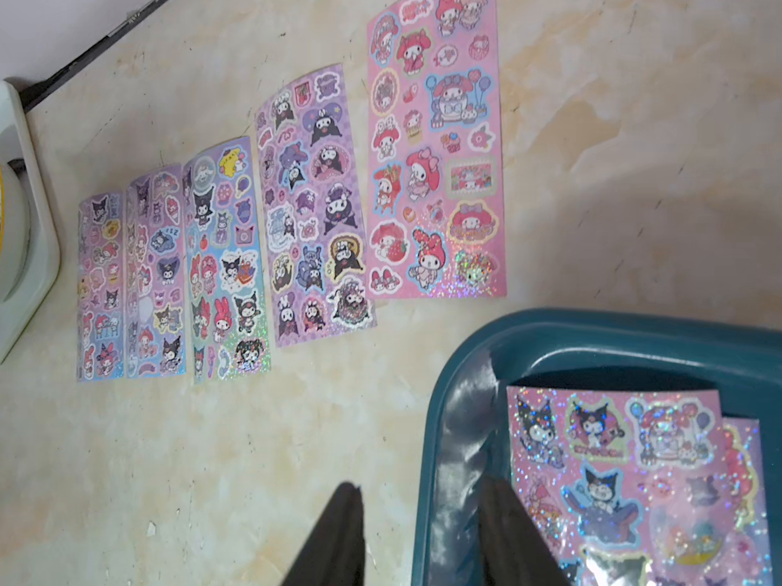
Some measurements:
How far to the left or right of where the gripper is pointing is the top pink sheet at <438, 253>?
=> Right by 0.008 m
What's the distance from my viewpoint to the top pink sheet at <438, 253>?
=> 0.238 m
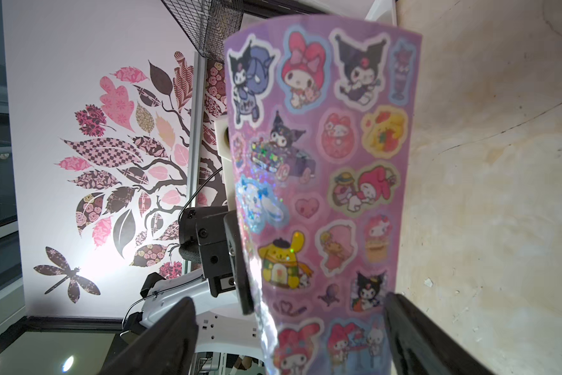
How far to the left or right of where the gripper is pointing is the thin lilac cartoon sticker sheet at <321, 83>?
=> Right by 0.009 m
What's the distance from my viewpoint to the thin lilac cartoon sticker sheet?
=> 0.068 m
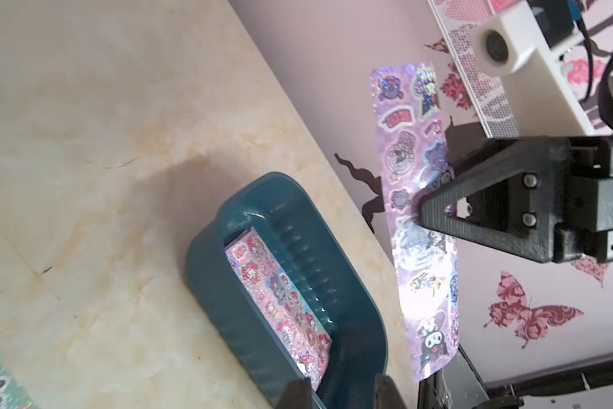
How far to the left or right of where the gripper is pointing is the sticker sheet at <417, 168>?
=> Right by 0.047 m
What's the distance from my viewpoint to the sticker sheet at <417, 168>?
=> 0.199 m
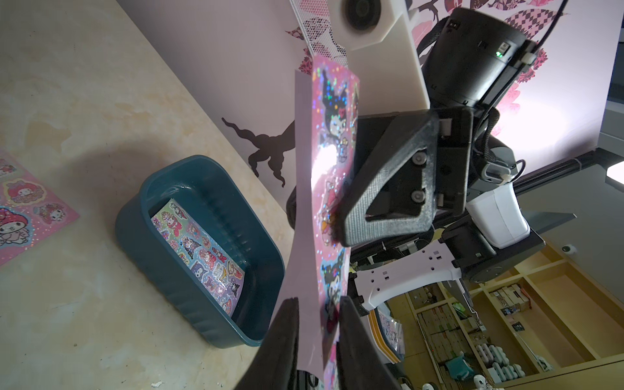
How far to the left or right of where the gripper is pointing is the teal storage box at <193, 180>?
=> Left by 0.190 m
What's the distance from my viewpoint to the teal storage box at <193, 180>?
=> 0.345 m
